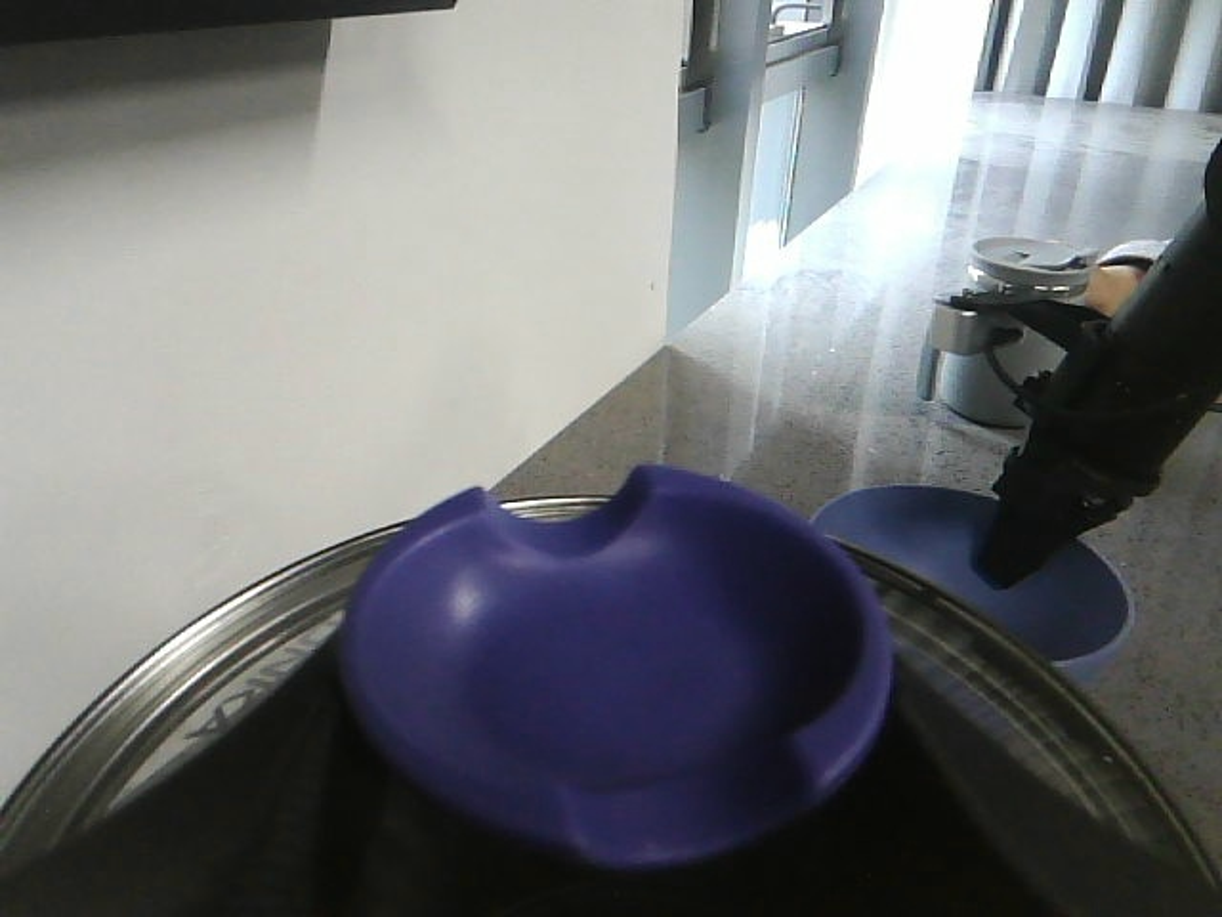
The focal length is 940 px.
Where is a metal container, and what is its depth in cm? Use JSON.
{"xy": [1003, 677], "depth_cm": 17.4}
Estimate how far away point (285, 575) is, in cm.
17.9
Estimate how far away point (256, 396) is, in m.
0.419
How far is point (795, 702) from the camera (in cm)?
10.7
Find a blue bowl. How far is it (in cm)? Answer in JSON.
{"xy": [634, 682], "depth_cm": 11.2}
